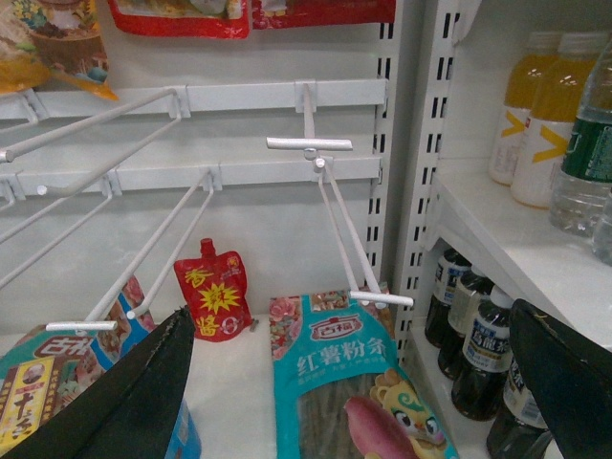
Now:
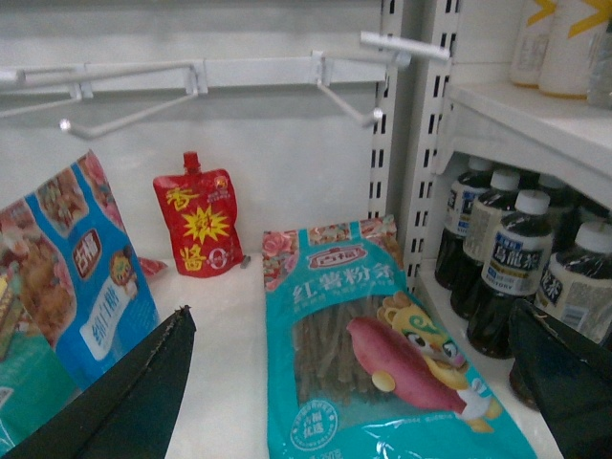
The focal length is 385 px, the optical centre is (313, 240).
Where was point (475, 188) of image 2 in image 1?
[459, 266]
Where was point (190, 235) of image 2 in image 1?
[206, 307]
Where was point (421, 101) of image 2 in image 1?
[411, 185]
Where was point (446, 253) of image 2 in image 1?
[434, 316]
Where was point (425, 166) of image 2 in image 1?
[415, 240]
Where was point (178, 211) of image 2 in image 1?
[195, 288]
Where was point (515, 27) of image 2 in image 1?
[493, 129]
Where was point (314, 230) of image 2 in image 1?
[315, 296]
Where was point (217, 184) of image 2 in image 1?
[230, 263]
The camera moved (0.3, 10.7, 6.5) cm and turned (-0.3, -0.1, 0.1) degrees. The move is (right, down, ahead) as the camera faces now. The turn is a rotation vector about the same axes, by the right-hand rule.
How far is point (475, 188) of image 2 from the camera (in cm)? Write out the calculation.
Match in image 1: (459, 266)
Lens distortion: small
Corrected for the turn = (459, 266) rotated by (0.3, 0.1, -0.1) degrees = (460, 264)
Disparity in y = 264 - 188 = 76 px
Pixels from centre = 264 - 240 = 24 px
Depth = (focal length * move down - pixels from centre * move ahead) / disparity = (385 * 10.7 - 24 * 6.5) / 76 = (4119.5 - 156) / 76 = 3963.5 / 76 = 52.2 cm
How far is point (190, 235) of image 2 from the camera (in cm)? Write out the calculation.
Match in image 1: (206, 307)
Lens distortion: small
Corrected for the turn = (206, 307) rotated by (0.3, 0.1, -0.1) degrees = (207, 305)
Disparity in y = 305 - 235 = 70 px
Pixels from centre = 305 - 240 = 65 px
Depth = (focal length * move down - pixels from centre * move ahead) / disparity = (385 * 10.7 - 65 * 6.5) / 70 = (4119.5 - 422.5) / 70 = 3697 / 70 = 52.8 cm
